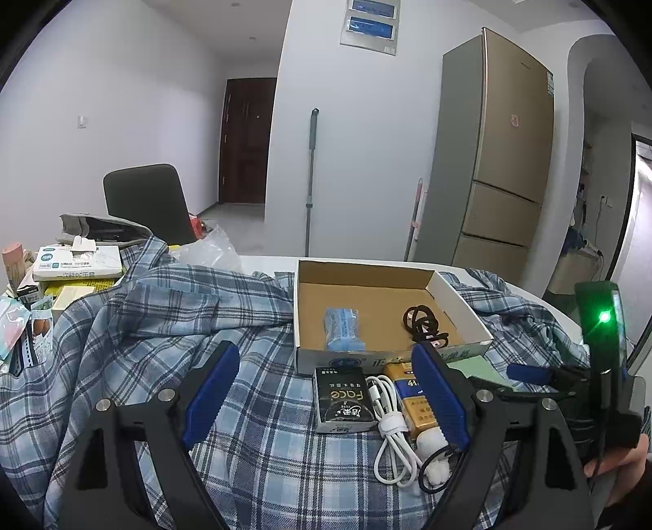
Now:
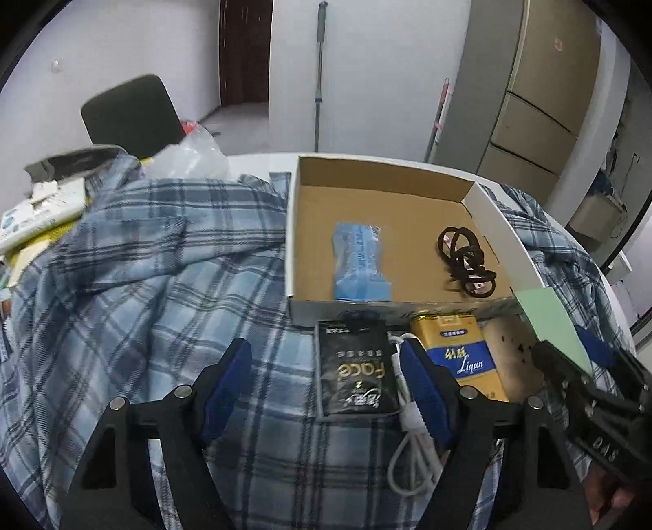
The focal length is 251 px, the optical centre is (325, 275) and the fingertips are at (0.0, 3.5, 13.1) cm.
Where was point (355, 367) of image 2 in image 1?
[342, 392]
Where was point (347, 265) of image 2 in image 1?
[334, 333]
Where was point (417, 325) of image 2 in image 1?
[387, 369]
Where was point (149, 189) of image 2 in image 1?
[189, 271]
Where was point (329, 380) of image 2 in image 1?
[324, 400]
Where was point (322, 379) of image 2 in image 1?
[320, 400]
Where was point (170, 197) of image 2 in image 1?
[205, 279]
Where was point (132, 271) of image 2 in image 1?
[174, 328]
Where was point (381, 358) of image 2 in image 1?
[360, 388]
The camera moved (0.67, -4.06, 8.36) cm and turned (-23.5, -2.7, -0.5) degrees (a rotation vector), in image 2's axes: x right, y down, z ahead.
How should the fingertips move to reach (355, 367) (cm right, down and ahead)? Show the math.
Match in image 1: (342, 392)
Lens distortion: too large to triangulate
Depth by eye ≈ 14.2 cm
Right of the camera ≈ 1.8 cm
Down from the camera ≈ 5.5 cm
From the fingertips = (right, down, depth) − fingertips = (1.8, 5.5, 14.2) − (0.0, 3.5, 13.1) = (1.8, 2.0, 1.1) cm
Between the fingers? no
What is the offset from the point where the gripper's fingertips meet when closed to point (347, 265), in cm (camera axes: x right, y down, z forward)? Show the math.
Match in image 1: (334, 333)
Lens distortion: small
With the camera's turn undone = (334, 333) rotated by (23.5, 2.7, 0.5) degrees = (346, 229)
Disparity in y = 229 − 265 = -36 px
Pixels from centre = 229 − 275 = -46 px
Depth = (focal length × move down − pixels from centre × move ahead) ÷ disparity = (251 × (-4.06) − (-46) × 8.36) ÷ (-36) = (-1019.06 − (-384.56)) ÷ (-36) = -634.5 ÷ (-36) = 17.6 cm
Right of the camera = (x − centre x) × depth ÷ focal length = (347 − 325) × 17.6 ÷ 251 = 1.5 cm
Down from the camera = (y − centre y) × depth ÷ focal length = (265 − 275) × 17.6 ÷ 251 = -0.7 cm
From the fingertips = (right, down, depth) − fingertips = (1.5, -0.7, 17.6) − (0.0, 3.5, 13.1) = (1.5, -4.2, 4.5) cm
Between the fingers? no
